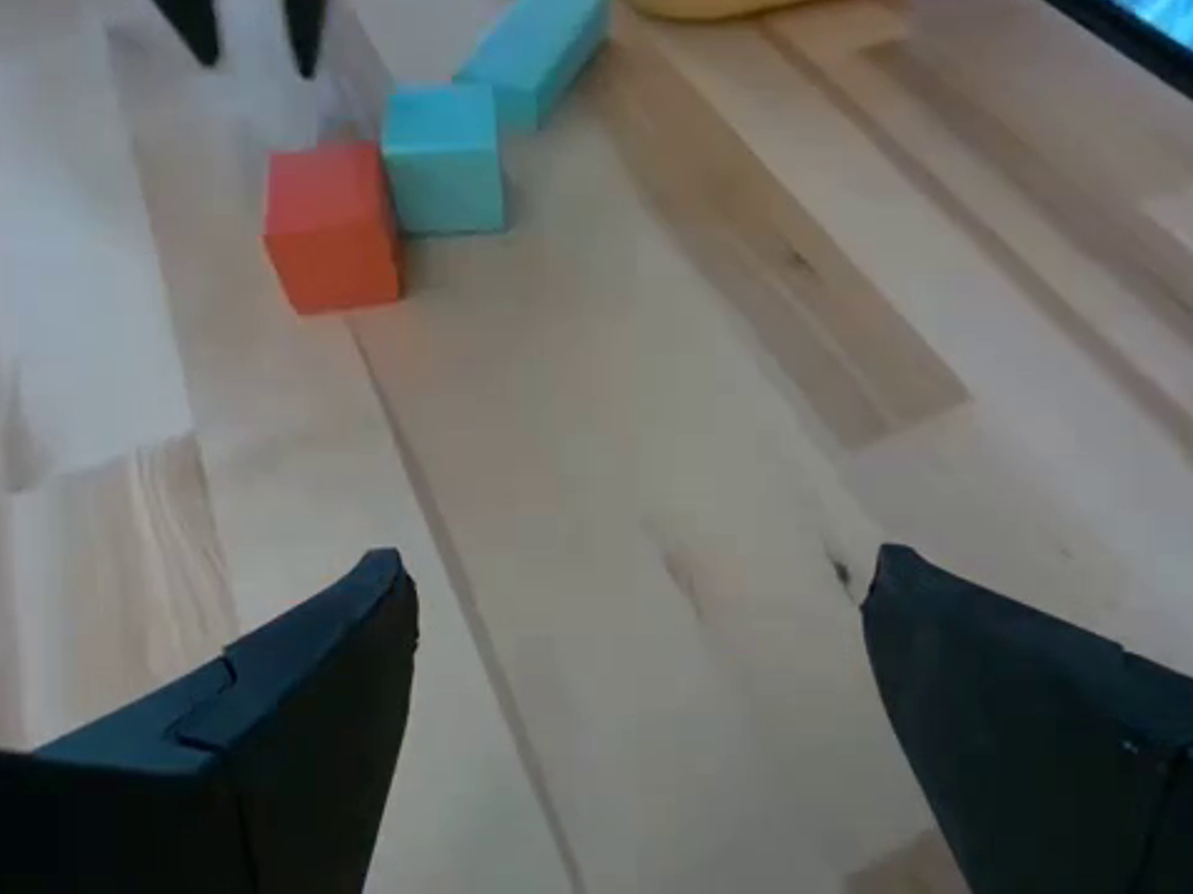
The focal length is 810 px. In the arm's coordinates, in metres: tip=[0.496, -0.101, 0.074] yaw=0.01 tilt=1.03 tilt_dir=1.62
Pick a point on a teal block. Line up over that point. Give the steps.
Teal block: at (542, 41)
Where the gripper would land: (638, 742)
Gap right in the image ≈ -0.019 m
Gap up in the image ≈ 0.211 m
Image right, in the arm's axes = (cos(yaw), sin(yaw)) = (cos(0.01), sin(0.01)) = (1.000, 0.010)
Image up, in the arm's axes = (-sin(yaw), cos(yaw)) = (-0.010, 1.000)
Move = gap right · image right + gap up · image up = -0.019 · (1.000, 0.010) + 0.211 · (-0.010, 1.000) = (-0.021, 0.211) m
Goal = tip + move = (0.496, -0.101) + (-0.021, 0.211) = (0.475, 0.110) m
Distance to move = √((-0.021)² + 0.211²) = 0.212 m
Lined up already (within 0.02 m)? 0.212 ≥ 0.02, so no
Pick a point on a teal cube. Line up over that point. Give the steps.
Teal cube: at (438, 141)
Where the gripper would land: (638, 742)
Gap right in the image ≈ -0.045 m
Gap up in the image ≈ 0.139 m
Image right, in the arm's axes = (cos(yaw), sin(yaw)) = (cos(0.01), sin(0.01)) = (1.000, 0.010)
Image up, in the arm's axes = (-sin(yaw), cos(yaw)) = (-0.010, 1.000)
Move = gap right · image right + gap up · image up = -0.045 · (1.000, 0.010) + 0.139 · (-0.010, 1.000) = (-0.046, 0.139) m
Goal = tip + move = (0.496, -0.101) + (-0.046, 0.139) = (0.450, 0.038) m
Distance to move = √((-0.046)² + 0.139²) = 0.146 m
Lined up already (within 0.02 m)? 0.146 ≥ 0.02, so no
